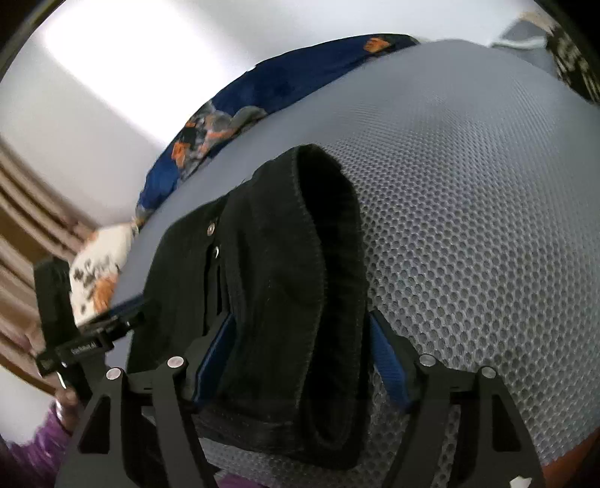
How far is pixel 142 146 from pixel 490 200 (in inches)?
34.15

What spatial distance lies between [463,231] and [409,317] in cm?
5.8

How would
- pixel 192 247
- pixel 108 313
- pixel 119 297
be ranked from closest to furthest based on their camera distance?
1. pixel 192 247
2. pixel 108 313
3. pixel 119 297

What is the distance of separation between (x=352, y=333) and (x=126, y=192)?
1032 millimetres

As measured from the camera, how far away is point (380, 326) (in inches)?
3.70

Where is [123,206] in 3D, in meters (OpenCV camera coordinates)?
(-0.798, -0.218, 0.816)

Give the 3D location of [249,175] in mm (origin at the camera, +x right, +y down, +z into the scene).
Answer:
(-71, -114, 316)

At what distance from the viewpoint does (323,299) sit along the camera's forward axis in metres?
0.097

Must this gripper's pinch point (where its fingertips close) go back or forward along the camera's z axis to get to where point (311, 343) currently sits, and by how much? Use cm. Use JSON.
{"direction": "back", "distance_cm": 4.4}

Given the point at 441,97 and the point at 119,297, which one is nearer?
the point at 441,97

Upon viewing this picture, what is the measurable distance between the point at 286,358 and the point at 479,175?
16.0 cm

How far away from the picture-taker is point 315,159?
0.114 meters

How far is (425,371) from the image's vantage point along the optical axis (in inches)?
2.46

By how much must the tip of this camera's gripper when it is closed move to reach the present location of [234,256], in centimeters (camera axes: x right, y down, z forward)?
(-4.0, -3.5, 0.7)

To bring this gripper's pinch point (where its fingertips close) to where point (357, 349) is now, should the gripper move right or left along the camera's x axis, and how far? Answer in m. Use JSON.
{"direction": "right", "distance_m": 0.025}

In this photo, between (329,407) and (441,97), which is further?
(441,97)

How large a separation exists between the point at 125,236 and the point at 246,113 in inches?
26.49

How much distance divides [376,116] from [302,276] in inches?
8.40

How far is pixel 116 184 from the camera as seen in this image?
70.6cm

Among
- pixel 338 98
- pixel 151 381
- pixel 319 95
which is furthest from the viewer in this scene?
pixel 319 95

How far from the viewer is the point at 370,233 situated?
0.147m

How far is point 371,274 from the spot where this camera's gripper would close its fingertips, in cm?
4.8

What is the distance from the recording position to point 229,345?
0.097 meters

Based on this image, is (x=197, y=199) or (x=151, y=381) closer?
(x=151, y=381)

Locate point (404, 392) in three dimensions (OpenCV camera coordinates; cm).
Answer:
(3.4, 4.5, 5.9)

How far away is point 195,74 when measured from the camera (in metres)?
0.416

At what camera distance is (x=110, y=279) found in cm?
62.3
